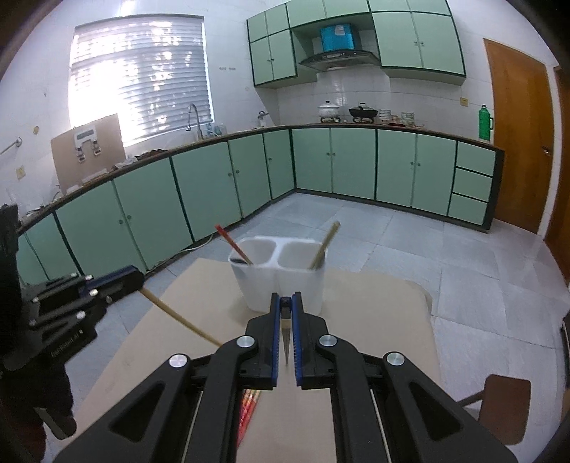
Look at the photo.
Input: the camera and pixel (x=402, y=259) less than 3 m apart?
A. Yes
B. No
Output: A.
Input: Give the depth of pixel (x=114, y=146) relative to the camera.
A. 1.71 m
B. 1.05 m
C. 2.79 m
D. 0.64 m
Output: B.
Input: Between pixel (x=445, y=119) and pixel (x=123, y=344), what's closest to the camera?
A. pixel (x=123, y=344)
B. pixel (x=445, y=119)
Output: A.
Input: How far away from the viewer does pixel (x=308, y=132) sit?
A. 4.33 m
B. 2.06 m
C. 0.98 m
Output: B.
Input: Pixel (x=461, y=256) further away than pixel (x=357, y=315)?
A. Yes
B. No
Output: A.
